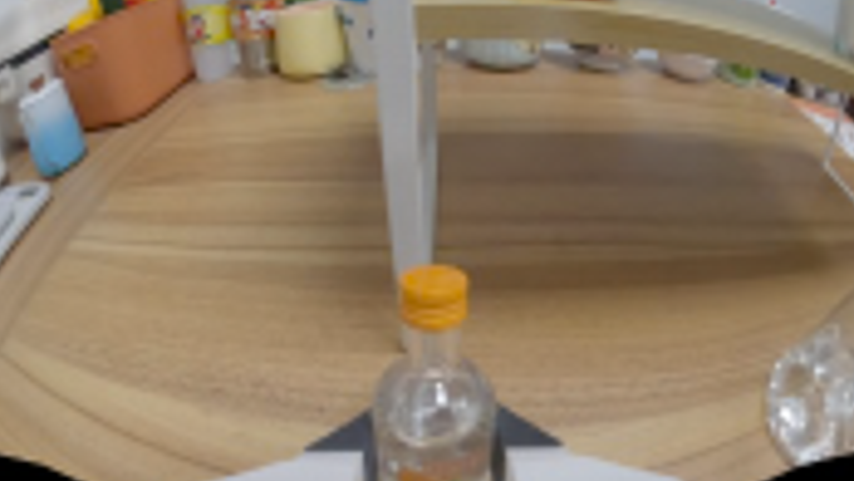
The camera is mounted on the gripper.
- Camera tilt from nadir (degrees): 49
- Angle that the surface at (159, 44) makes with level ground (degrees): 82
